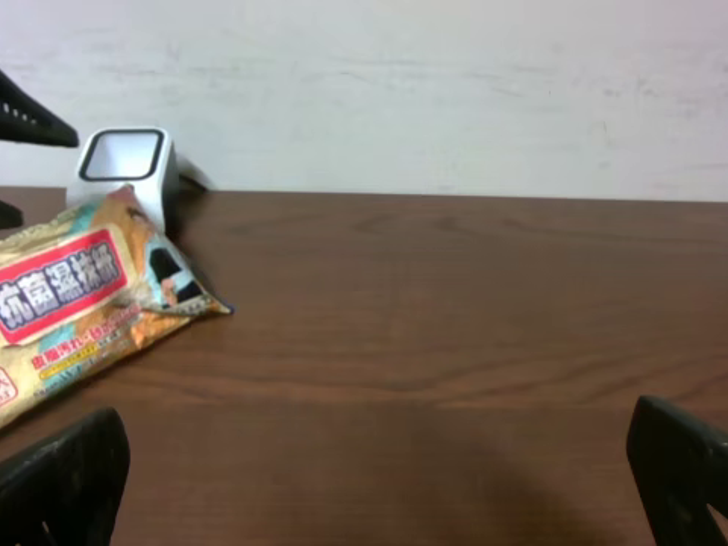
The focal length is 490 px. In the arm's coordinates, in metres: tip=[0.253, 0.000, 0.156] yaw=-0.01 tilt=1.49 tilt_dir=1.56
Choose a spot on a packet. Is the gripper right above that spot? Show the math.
Packet: pixel (50, 301)
Where the gripper would land: below the picture
Error right in the picture ≈ -0.203 m
Error up in the picture ≈ 0.196 m
Picture right, in the arm's axes = (cos(yaw), sin(yaw)) = (cos(-0.01), sin(-0.01)) = (1.000, -0.010)
Picture up, in the arm's axes = (-sin(yaw), cos(yaw)) = (0.010, 1.000)
Move = error right × picture right + error up × picture up = -0.203 × (1.000, -0.010) + 0.196 × (0.010, 1.000) = (-0.201, 0.198) m
Goal = tip + move = (0.253, 0.000) + (-0.201, 0.198) = (0.052, 0.198) m
Length of the move = √((-0.201)² + 0.198²) = 0.282 m
Lined up (within 0.02 m)? 0.282 ≥ 0.02, so no
